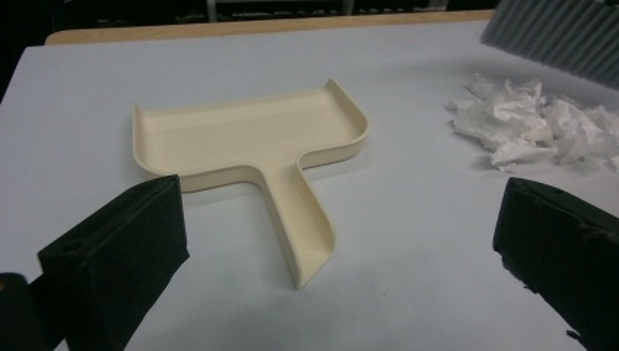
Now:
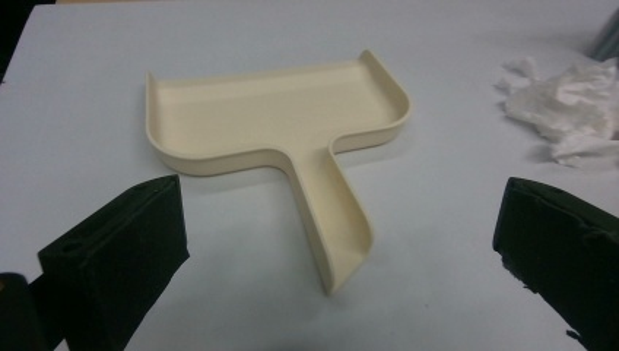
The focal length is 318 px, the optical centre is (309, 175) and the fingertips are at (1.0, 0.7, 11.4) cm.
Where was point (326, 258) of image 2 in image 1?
[294, 256]
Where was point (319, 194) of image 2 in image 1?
[289, 204]
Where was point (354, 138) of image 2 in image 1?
[319, 154]
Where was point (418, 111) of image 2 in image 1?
[377, 130]
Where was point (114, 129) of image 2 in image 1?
[103, 154]
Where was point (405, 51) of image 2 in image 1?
[365, 79]
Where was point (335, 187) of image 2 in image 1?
[302, 197]
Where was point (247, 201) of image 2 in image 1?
[225, 212]
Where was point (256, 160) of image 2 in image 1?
[233, 176]
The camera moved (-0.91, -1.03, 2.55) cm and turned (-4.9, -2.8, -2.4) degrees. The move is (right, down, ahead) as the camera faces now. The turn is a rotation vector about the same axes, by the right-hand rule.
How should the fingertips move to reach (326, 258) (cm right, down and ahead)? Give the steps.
In image 1: (294, 256)
Lens distortion: small
Without the rotation = (294, 256) rotated by (4.9, 2.8, 2.4) degrees = (307, 227)
Parallax in y = 227 - 258 = -31 px
Pixels from centre = 227 - 175 = 52 px
Depth = (focal length × move down - pixels from centre × move ahead) / parallax = (318 × (-1.03) - 52 × 2.55) / (-31) = (-327.54 - 132.6) / (-31) = -460.14 / (-31) = 14.8 cm
Right of the camera = (x - centre x) × depth / focal length = (326 - 309) × 14.8 / 318 = 0.8 cm
Down from the camera = (y - centre y) × depth / focal length = (258 - 175) × 14.8 / 318 = 3.9 cm
Offset = (right, down, depth) - fingertips = (0.8, 3.9, 14.8) - (1.0, 0.7, 11.4) = (-0.2, 3.2, 3.4) cm
If I closed now, would that point be between the fingertips? no
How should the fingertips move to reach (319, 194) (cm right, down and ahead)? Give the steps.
In image 1: (289, 204)
Lens distortion: small
Without the rotation = (289, 204) rotated by (4.9, 2.8, 2.4) degrees = (304, 176)
Parallax in y = 176 - 194 = -18 px
Pixels from centre = 176 - 175 = 1 px
Depth = (focal length × move down - pixels from centre × move ahead) / parallax = (318 × (-1.03) - 1 × 2.55) / (-18) = (-327.54 - 2.55) / (-18) = -330.09 / (-18) = 18.3 cm
Right of the camera = (x - centre x) × depth / focal length = (319 - 309) × 18.3 / 318 = 0.6 cm
Down from the camera = (y - centre y) × depth / focal length = (194 - 175) × 18.3 / 318 = 1.1 cm
Offset = (right, down, depth) - fingertips = (0.6, 1.1, 18.3) - (1.0, 0.7, 11.4) = (-0.4, 0.4, 6.9) cm
If I closed now, would that point be between the fingertips? no
